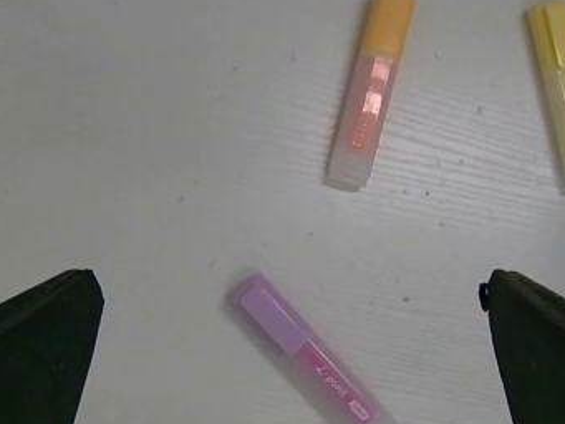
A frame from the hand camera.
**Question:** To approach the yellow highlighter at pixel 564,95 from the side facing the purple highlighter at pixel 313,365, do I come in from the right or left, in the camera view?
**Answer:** left

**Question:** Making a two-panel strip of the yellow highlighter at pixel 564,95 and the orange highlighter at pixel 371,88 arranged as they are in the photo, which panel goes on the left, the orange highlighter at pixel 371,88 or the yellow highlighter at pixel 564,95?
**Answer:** the orange highlighter

